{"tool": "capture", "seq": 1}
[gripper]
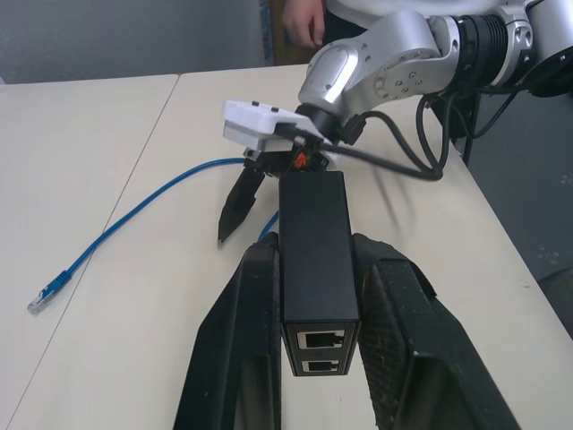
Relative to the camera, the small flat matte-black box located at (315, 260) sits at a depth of 8.3 cm.
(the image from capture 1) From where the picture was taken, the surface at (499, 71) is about 27.2 cm away.
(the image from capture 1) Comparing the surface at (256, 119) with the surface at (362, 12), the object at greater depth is the surface at (362, 12).
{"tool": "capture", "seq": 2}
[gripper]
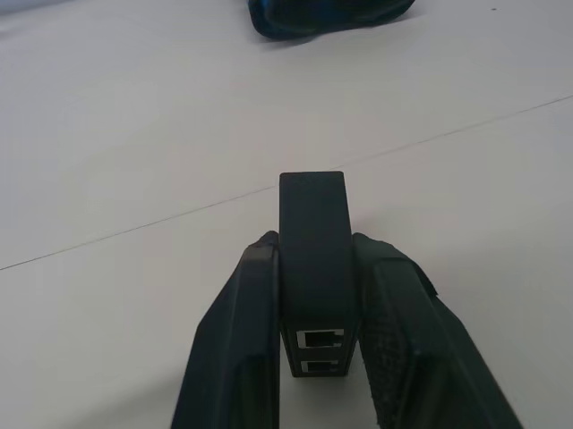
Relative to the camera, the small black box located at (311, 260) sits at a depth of 8.1 cm.
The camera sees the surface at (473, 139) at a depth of 18.8 cm.
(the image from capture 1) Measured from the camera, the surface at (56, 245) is 34.0 cm away.
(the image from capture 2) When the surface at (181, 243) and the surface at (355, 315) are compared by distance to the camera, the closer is the surface at (355, 315).
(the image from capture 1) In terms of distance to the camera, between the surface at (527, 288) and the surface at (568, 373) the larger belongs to the surface at (527, 288).
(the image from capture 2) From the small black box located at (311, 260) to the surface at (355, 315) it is 1.6 cm.
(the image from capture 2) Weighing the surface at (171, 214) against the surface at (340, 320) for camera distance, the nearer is the surface at (340, 320).
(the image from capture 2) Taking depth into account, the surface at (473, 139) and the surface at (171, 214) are 16.2 cm apart.
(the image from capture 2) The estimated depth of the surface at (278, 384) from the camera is 6.5 cm.
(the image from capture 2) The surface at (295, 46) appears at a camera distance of 27.1 cm.
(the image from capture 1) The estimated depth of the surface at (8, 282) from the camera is 31.1 cm.
